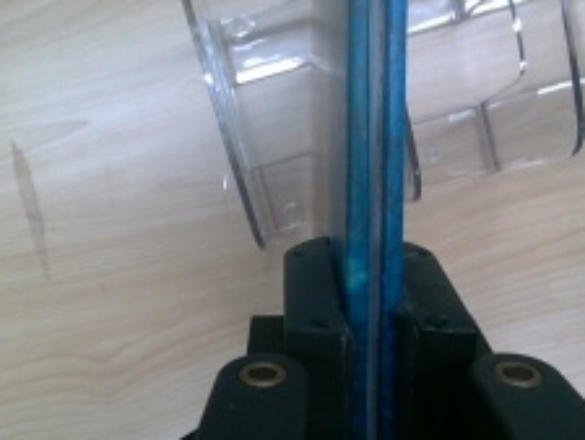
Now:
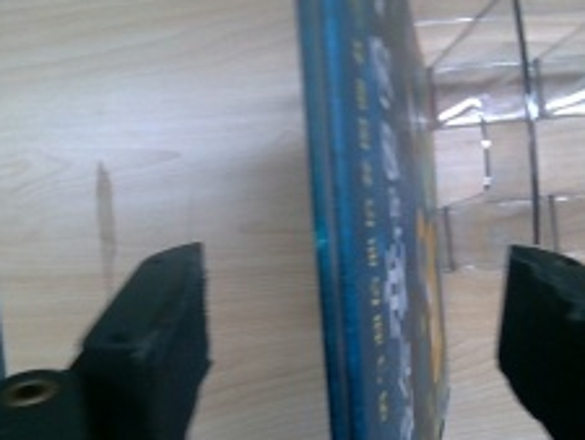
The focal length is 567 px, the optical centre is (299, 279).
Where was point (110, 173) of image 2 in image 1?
[24, 152]
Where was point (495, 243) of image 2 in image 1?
[432, 164]
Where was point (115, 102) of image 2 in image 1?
[16, 80]
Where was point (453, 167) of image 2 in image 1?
hidden
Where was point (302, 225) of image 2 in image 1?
[221, 174]
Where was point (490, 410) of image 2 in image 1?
hidden
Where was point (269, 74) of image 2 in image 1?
[162, 22]
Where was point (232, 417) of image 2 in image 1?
[184, 372]
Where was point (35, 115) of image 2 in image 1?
out of view
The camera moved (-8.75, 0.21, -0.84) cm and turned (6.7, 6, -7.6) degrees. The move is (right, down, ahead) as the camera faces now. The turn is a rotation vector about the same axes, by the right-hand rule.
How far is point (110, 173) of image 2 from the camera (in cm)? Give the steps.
Same point in image 1: (24, 152)
Lens distortion: small
Without the rotation = (24, 152) rotated by (-6.7, -6, 7.6) degrees = (-30, 175)
Shift in x = -30 − 110 = -140 px
Pixels from centre = -30 − 299 = -329 px
Depth = (focal length × move right − pixels from centre × move ahead) ÷ shift = (567 × (-8.75) − (-329) × (-0.84)) ÷ (-140) = (-4961.25 − 276.36) ÷ (-140) = -5237.61 ÷ (-140) = 37.4 cm
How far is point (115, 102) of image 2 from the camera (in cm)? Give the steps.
Same point in image 1: (16, 80)
Lens distortion: small
Without the rotation = (16, 80) rotated by (-6.7, -6, 7.6) degrees = (-24, 103)
Shift in x = -24 − 115 = -139 px
Pixels from centre = -24 − 299 = -323 px
Depth = (focal length × move right − pixels from centre × move ahead) ÷ shift = (567 × (-8.75) − (-323) × (-0.84)) ÷ (-139) = (-4961.25 − 271.32) ÷ (-139) = -5232.57 ÷ (-139) = 37.6 cm
